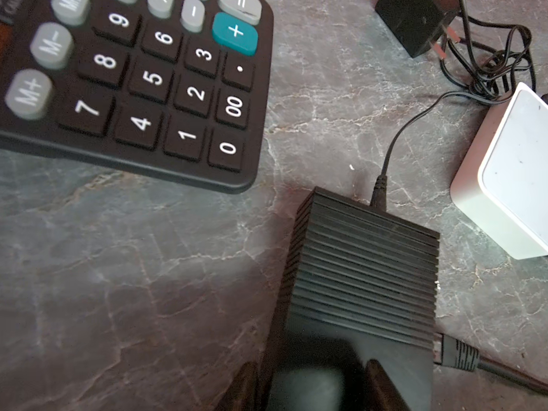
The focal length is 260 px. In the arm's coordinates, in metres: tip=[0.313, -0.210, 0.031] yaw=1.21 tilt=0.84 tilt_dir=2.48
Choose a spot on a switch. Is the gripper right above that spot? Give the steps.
Switch: pixel (366, 269)
Spot straight below the gripper: (309, 378)
Offset right in the picture ≈ 0.024 m
Offset up in the picture ≈ 0.037 m
Picture right, in the arm's axes = (cos(yaw), sin(yaw)) = (cos(1.21), sin(1.21)) = (0.353, 0.936)
Picture up, in the arm's axes = (-sin(yaw), cos(yaw)) = (-0.936, 0.353)
Move = offset right × picture right + offset up × picture up = 0.024 × (0.353, 0.936) + 0.037 × (-0.936, 0.353) = (-0.026, 0.036) m
New position = tip + move = (0.313, -0.210) + (-0.026, 0.036) = (0.287, -0.174) m
Distance to move = √((-0.026)² + 0.036²) = 0.044 m
Lined up (within 0.02 m)? 0.044 ≥ 0.02, so no
